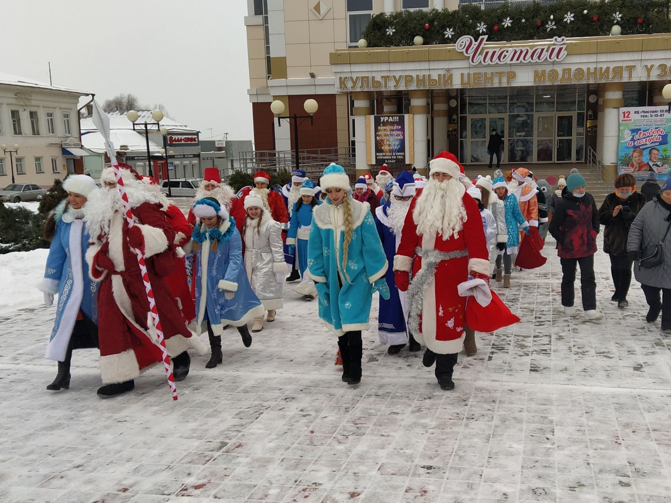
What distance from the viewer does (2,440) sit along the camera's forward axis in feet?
17.0

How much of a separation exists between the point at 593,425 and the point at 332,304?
2.39m

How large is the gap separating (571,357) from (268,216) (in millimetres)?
4156

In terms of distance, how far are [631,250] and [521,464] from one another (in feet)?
13.7

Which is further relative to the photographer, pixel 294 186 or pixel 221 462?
pixel 294 186

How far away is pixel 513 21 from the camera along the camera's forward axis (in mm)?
25009

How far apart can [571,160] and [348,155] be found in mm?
9679

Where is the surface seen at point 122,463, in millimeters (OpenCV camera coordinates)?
(-1412, 1422, 4621)

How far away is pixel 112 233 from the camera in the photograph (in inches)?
235

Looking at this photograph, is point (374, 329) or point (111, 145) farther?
point (374, 329)

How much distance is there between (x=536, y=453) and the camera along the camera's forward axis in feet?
14.4

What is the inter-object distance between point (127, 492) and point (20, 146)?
49.9m

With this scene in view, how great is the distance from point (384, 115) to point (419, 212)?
71.7ft

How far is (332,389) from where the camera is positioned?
5.97 metres

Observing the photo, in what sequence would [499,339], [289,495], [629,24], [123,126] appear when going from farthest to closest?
[123,126] > [629,24] > [499,339] > [289,495]

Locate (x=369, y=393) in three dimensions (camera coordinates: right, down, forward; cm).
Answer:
(29, 123, 580)

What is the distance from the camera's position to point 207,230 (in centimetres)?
711

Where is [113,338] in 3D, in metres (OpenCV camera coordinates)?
(-1.86, 0.74, 5.92)

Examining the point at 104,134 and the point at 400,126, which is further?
the point at 400,126

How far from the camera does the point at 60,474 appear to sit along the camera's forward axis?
4512mm

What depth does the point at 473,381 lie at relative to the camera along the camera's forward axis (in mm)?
6035

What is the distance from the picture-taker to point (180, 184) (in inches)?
1404

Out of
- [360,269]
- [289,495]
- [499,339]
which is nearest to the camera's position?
[289,495]
